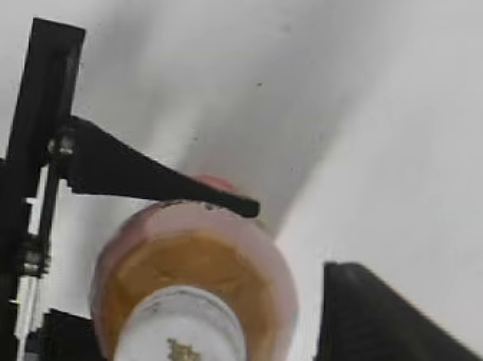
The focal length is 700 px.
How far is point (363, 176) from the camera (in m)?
0.364
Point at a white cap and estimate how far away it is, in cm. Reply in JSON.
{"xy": [179, 351], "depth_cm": 15.6}
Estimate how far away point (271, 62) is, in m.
0.365
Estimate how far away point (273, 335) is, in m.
0.197
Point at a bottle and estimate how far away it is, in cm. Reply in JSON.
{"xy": [192, 297], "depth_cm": 16.5}
